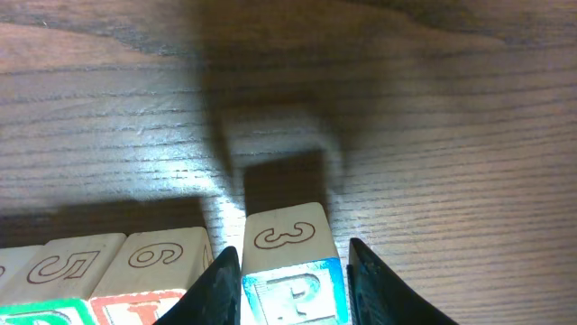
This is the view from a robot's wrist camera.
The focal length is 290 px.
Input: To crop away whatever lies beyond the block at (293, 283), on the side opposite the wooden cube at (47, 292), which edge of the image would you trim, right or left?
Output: right
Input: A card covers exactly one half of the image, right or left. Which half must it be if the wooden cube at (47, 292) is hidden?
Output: left
